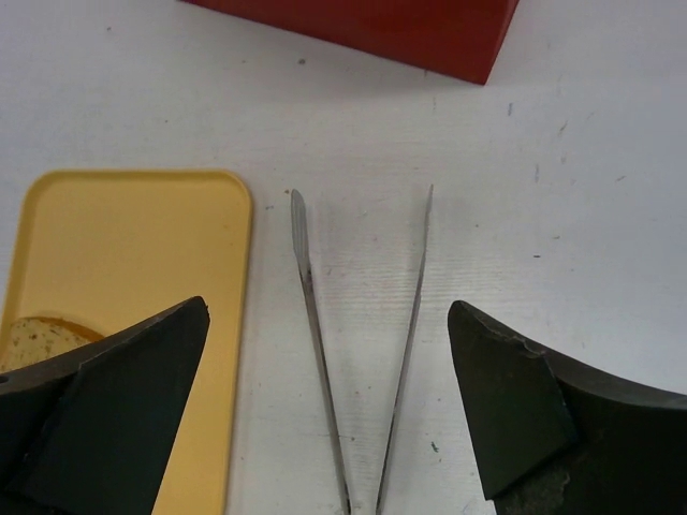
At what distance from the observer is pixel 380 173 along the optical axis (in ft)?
1.172

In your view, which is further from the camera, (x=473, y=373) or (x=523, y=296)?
(x=523, y=296)

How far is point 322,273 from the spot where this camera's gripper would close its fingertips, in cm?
20.1

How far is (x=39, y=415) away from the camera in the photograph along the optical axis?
0.070 m

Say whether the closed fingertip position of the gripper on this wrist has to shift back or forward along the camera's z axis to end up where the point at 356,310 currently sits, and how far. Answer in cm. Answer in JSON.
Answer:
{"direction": "forward", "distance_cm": 19.1}

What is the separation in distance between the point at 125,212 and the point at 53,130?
0.411 feet

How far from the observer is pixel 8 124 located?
1.371 ft

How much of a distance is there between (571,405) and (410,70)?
1.168ft

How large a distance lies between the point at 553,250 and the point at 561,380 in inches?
10.93

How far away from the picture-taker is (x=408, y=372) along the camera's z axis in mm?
327

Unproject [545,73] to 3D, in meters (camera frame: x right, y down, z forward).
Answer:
(0.171, -0.161, 0.352)

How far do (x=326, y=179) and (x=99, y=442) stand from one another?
11.77 inches

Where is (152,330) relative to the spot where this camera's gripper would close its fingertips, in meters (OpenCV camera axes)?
(-0.045, 0.001, -0.038)

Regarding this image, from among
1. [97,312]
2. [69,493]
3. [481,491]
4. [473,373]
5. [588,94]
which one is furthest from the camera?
[97,312]

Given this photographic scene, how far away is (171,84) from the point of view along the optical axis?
0.400m

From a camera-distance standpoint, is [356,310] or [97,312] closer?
[356,310]

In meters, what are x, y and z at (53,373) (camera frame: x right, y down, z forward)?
(-0.057, 0.022, 0.082)

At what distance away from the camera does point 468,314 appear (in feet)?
0.426

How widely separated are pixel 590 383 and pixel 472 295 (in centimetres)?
25.8

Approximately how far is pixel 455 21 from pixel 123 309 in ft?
1.151

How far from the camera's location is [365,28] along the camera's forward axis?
34.0 centimetres

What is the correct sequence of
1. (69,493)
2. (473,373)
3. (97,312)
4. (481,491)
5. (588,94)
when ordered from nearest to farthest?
(69,493)
(473,373)
(481,491)
(588,94)
(97,312)

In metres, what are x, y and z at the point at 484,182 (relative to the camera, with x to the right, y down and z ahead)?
(0.115, -0.066, 0.344)

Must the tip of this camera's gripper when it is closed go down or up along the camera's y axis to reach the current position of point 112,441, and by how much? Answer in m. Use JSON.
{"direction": "down", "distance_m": 0.023}

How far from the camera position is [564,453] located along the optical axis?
7.3 centimetres

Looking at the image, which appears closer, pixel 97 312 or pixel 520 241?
pixel 520 241

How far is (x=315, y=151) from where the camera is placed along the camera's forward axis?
0.368 metres
